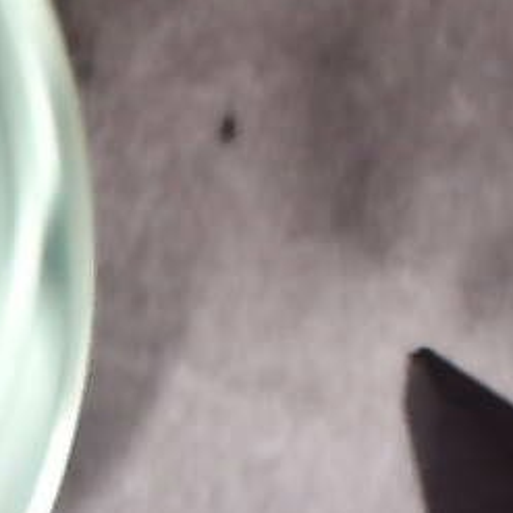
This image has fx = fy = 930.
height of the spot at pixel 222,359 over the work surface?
It's 0.0cm up.

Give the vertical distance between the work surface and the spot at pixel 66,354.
It's 2.5cm up.

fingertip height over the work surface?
The drop is 2.3cm.

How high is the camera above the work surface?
It's 13.6cm up.

